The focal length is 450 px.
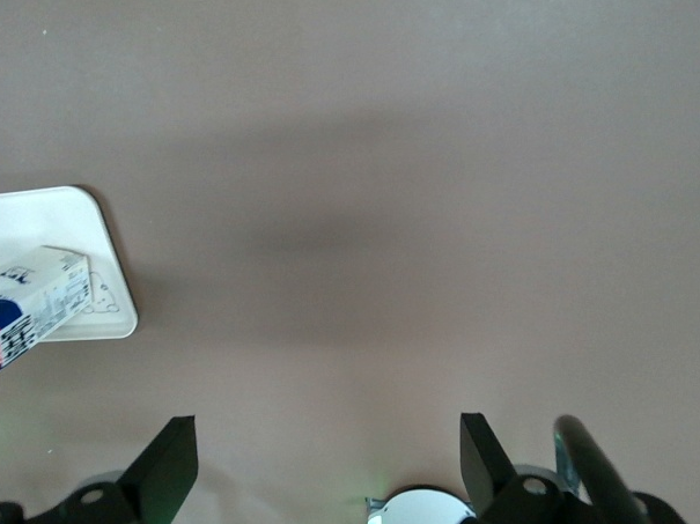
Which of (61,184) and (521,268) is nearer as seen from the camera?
(521,268)

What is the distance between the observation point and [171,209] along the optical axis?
554mm

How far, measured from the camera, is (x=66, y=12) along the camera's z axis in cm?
47.9

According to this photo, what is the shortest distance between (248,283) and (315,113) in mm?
232

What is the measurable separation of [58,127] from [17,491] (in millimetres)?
706

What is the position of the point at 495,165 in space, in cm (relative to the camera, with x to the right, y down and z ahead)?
(15.6, -10.3, 47.4)

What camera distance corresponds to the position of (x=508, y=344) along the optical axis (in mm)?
557

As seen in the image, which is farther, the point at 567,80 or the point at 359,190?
the point at 359,190

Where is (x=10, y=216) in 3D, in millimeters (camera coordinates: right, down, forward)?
(-444, -59, 588)

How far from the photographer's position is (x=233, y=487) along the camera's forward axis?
74.2 cm

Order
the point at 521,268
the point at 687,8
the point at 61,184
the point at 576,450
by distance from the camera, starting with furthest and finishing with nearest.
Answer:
the point at 61,184 > the point at 521,268 > the point at 687,8 > the point at 576,450

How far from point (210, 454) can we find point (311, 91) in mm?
576

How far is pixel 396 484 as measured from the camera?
2.241ft

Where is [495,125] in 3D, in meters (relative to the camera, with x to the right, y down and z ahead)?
(0.151, -0.141, 0.458)

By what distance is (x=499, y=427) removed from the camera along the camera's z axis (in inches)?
24.07

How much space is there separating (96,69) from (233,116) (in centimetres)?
16.3

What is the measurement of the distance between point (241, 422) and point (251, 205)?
13.63 inches

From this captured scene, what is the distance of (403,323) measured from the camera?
0.568m

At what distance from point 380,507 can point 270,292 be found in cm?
40.3

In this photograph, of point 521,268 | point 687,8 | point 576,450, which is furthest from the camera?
point 521,268

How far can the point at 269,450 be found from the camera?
27.35 inches

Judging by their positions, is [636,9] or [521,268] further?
[521,268]

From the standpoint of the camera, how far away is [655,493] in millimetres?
616
